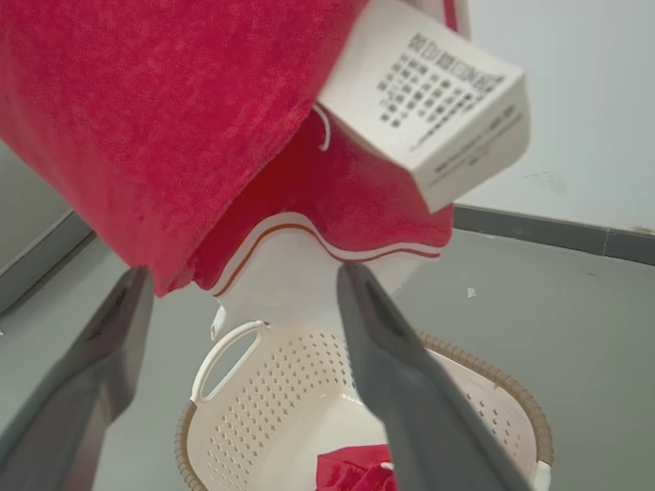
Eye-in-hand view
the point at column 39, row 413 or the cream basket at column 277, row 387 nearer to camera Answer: point at column 39, row 413
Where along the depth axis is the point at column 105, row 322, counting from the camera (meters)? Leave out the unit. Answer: 0.087
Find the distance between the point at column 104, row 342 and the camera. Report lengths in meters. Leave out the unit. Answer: 0.081
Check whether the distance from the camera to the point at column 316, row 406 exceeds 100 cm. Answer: Nope.
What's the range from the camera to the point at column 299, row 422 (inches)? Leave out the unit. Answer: 19.7
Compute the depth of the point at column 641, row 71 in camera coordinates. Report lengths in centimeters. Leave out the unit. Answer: 49.4
